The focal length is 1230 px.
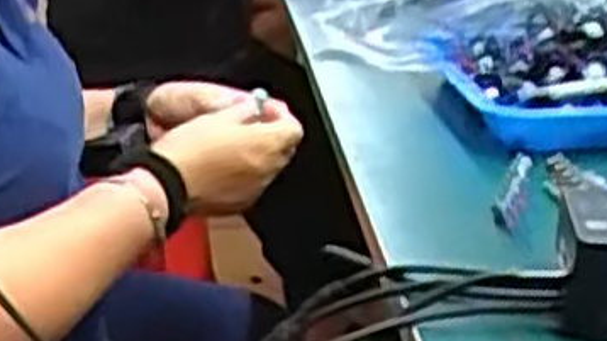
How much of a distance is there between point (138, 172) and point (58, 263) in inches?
4.00

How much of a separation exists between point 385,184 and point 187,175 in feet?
0.978

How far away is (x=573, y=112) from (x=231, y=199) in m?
0.252

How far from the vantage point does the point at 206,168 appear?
2.926 feet

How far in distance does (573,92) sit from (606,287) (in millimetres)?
295

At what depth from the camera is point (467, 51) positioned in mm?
1002

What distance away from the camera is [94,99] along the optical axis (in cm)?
113.1

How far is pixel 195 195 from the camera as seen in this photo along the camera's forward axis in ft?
2.948

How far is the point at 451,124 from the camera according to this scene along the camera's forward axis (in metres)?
1.070

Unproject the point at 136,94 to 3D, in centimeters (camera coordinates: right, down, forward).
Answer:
(-14.3, -6.5, 104.7)

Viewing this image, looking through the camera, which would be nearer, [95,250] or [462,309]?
[462,309]

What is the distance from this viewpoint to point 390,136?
43.51 inches

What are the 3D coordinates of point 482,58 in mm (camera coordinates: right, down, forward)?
(138, -86, 957)

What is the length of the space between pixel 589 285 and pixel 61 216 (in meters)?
0.379

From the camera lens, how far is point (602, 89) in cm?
82.2

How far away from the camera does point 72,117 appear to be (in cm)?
90.1

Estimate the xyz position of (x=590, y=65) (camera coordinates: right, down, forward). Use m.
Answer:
(0.201, -0.074, 0.873)

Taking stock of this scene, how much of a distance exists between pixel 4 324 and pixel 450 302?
0.879 feet

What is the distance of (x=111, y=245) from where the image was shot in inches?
31.97
